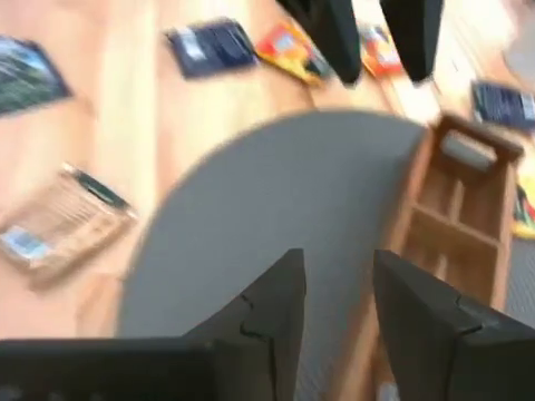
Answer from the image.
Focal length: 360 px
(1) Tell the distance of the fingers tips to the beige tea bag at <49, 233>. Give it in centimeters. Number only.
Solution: 20.9
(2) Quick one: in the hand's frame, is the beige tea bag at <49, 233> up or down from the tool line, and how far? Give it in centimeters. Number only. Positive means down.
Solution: 4.1
